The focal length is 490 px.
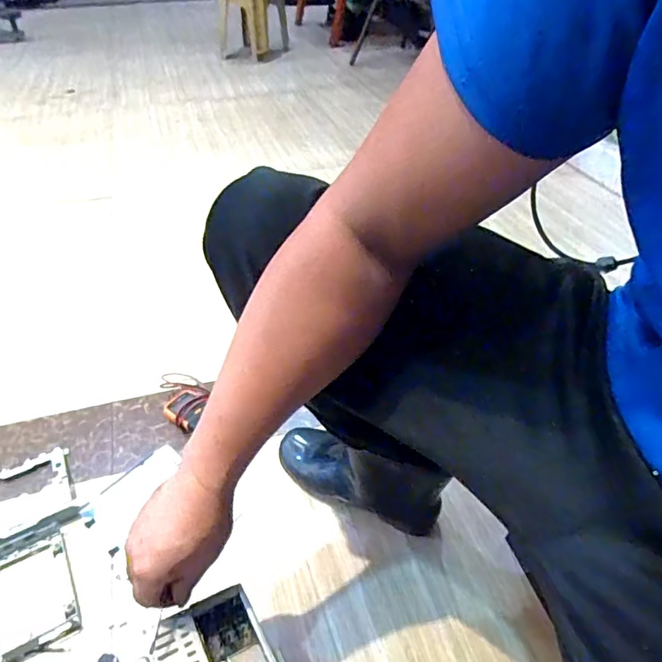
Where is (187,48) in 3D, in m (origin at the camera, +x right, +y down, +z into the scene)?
(-0.731, -1.425, 2.496)

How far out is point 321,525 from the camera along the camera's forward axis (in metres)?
0.69

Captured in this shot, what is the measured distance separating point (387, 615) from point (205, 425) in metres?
0.39

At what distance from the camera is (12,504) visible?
0.68 meters

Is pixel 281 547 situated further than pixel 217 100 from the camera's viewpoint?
No

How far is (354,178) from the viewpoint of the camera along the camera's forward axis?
1.065 ft

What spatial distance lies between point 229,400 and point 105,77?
248.6cm

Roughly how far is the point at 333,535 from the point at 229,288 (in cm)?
40.2

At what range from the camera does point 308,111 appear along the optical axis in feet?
6.74

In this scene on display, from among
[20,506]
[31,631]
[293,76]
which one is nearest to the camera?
[31,631]

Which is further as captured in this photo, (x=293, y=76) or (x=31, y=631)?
(x=293, y=76)

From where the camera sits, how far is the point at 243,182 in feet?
1.47

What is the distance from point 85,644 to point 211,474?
387mm

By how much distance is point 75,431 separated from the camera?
31.05 inches

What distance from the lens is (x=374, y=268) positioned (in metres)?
0.34

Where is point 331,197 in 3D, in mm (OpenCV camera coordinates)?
(0, -91, 338)

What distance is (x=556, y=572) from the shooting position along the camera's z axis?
0.31 metres

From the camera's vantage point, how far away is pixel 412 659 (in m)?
0.56

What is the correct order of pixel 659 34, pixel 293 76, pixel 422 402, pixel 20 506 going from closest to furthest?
1. pixel 659 34
2. pixel 422 402
3. pixel 20 506
4. pixel 293 76

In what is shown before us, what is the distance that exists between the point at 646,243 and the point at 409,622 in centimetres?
52.3

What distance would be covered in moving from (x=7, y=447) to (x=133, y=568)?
1.767ft

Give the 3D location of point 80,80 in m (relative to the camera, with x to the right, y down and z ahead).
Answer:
(-1.155, -1.153, 2.239)

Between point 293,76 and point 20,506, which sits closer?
point 20,506
